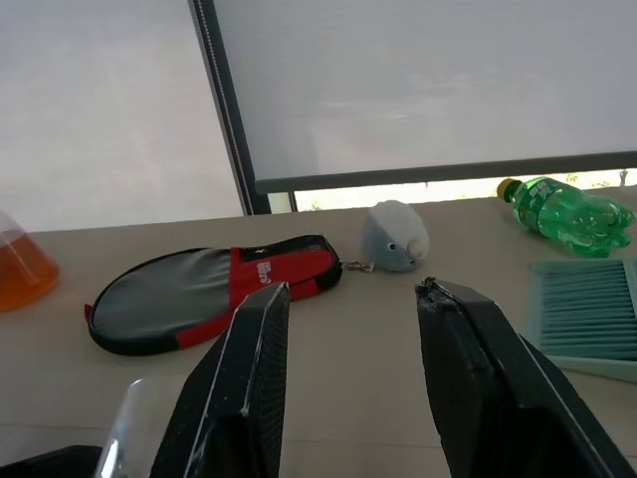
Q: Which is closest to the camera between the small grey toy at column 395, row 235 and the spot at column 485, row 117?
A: The small grey toy at column 395, row 235.
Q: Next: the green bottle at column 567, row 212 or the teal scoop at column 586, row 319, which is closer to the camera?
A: The teal scoop.
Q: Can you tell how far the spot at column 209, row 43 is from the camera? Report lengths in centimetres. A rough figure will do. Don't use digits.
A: Seventy-two centimetres.
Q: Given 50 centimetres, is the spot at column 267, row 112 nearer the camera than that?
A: No.
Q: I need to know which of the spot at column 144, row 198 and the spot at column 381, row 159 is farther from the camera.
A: The spot at column 144, row 198.
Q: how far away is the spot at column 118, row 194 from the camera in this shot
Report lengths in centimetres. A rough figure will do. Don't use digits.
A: Eighty-nine centimetres.
